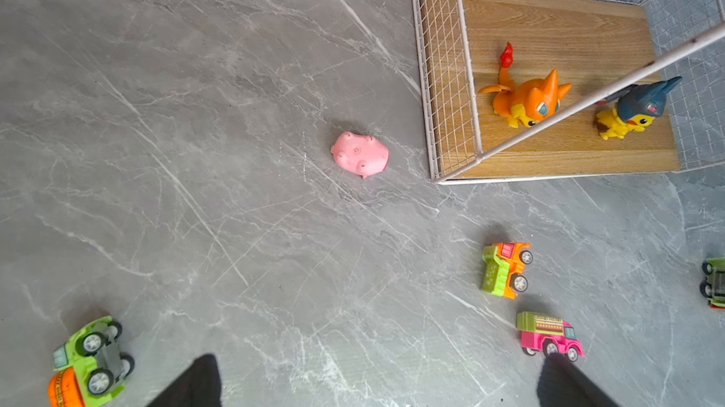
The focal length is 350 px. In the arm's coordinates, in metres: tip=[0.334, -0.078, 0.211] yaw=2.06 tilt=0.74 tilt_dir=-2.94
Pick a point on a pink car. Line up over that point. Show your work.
Pink car: pixel (548, 335)
Where the gripper would land: (314, 304)
Gap right in the picture ≈ 0.195 m
Gap up in the picture ≈ -0.028 m
Picture right, in the arm's axes = (cos(yaw), sin(yaw)) = (cos(2.06), sin(2.06)) = (-0.470, 0.883)
Picture up, in the arm's axes = (-sin(yaw), cos(yaw)) = (-0.883, -0.470)
Move = gap right × picture right + gap up × picture up = 0.195 × (-0.470, 0.883) + (-0.028) × (-0.883, -0.470) = (-0.067, 0.185) m
Target = tip + move = (0.334, -0.078) + (-0.067, 0.185) = (0.267, 0.107) m
Length of the move = √((-0.067)² + 0.185²) = 0.197 m
Lined up before moving (within 0.02 m)? 0.197 ≥ 0.02, so no
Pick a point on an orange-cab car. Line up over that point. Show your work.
Orange-cab car: pixel (504, 270)
Where the gripper would land: (314, 304)
Gap right in the picture ≈ 0.156 m
Gap up in the picture ≈ 0.023 m
Picture right, in the arm's axes = (cos(yaw), sin(yaw)) = (cos(2.06), sin(2.06)) = (-0.470, 0.883)
Picture up, in the arm's axes = (-sin(yaw), cos(yaw)) = (-0.883, -0.470)
Move = gap right × picture right + gap up × picture up = 0.156 × (-0.470, 0.883) + 0.023 × (-0.883, -0.470) = (-0.094, 0.127) m
Target = tip + move = (0.334, -0.078) + (-0.094, 0.127) = (0.240, 0.049) m
Length of the move = √((-0.094)² + 0.127²) = 0.158 m
Lined up before moving (within 0.02 m)? 0.158 ≥ 0.02, so no
